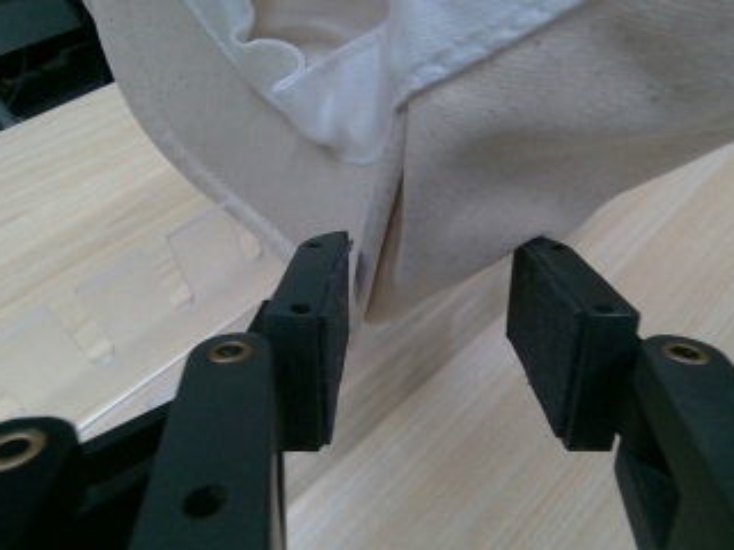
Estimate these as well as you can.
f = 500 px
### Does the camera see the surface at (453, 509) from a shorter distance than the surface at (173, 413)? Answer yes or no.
No.

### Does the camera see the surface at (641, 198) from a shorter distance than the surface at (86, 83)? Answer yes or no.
Yes.

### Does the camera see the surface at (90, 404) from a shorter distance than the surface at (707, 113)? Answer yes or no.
No.

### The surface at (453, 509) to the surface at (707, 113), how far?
0.164 m.

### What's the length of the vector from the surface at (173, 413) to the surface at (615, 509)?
0.185 m.

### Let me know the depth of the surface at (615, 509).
0.184 m.

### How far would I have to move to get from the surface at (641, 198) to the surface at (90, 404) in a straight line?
0.308 m.

